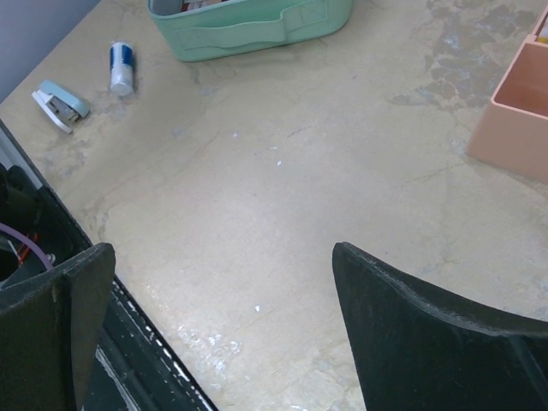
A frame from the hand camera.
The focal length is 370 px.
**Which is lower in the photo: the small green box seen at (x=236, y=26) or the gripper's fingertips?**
The gripper's fingertips are lower in the photo.

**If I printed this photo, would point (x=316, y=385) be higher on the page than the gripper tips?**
No.

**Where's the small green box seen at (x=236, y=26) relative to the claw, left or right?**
Right!

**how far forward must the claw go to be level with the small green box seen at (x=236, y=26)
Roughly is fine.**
Around 38 cm forward.

